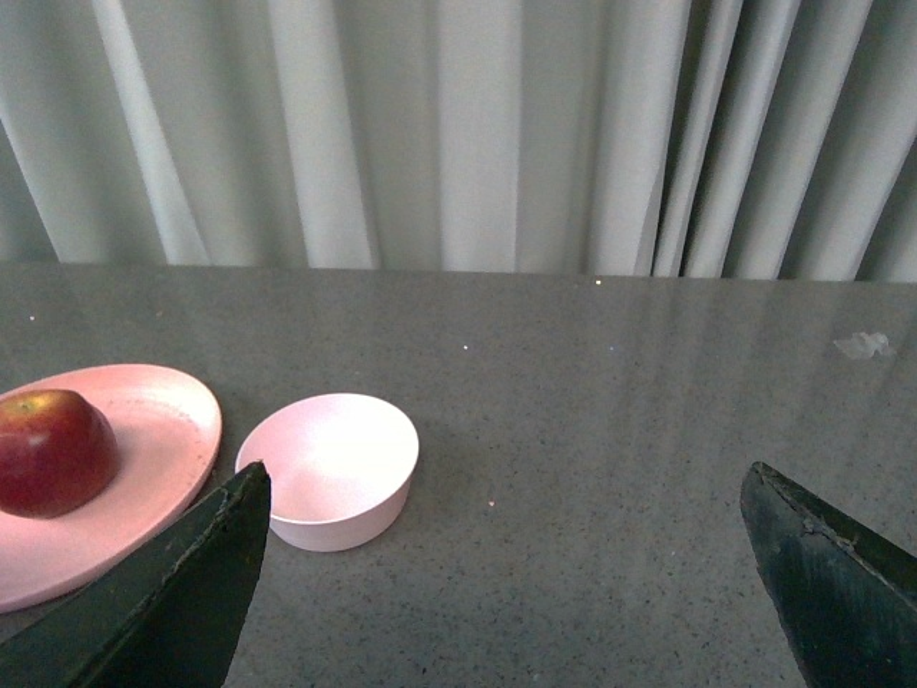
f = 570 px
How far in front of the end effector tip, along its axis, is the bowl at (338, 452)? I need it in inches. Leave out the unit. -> 10.7
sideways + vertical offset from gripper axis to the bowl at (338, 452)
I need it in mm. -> left: 103, down: 222
